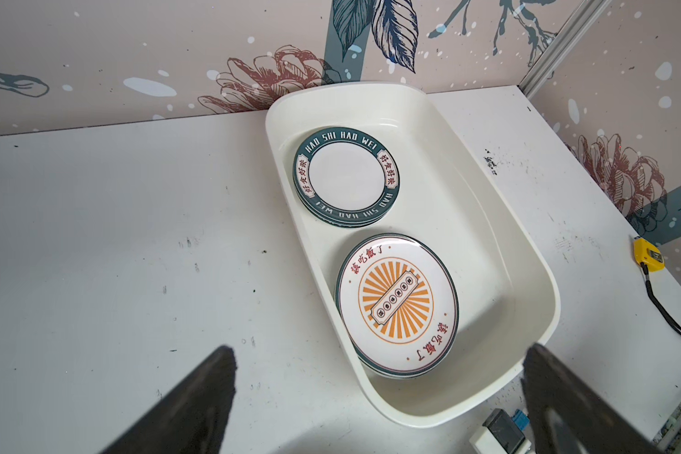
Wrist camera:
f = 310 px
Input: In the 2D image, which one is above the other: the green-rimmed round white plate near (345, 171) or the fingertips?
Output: the green-rimmed round white plate near (345, 171)
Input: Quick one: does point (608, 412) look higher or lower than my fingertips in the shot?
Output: lower
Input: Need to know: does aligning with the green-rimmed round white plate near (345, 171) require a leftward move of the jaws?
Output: yes
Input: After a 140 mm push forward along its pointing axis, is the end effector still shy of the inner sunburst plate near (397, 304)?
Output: yes
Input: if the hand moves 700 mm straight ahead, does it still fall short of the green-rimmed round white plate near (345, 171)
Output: no
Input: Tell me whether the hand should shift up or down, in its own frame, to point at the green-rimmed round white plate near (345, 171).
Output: down
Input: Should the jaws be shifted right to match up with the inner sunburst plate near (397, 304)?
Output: yes
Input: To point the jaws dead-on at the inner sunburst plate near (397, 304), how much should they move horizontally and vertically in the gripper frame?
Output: right by 27 mm, then down by 254 mm
